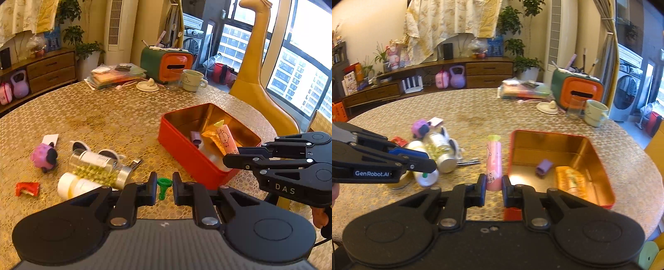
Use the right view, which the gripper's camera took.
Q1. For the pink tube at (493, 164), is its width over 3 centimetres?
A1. Nope.

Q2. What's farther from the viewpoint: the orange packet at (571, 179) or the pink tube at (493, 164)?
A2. The orange packet.

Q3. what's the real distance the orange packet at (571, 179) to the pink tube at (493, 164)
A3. About 19.2 centimetres.

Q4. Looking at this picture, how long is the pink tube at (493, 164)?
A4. About 5.5 centimetres.

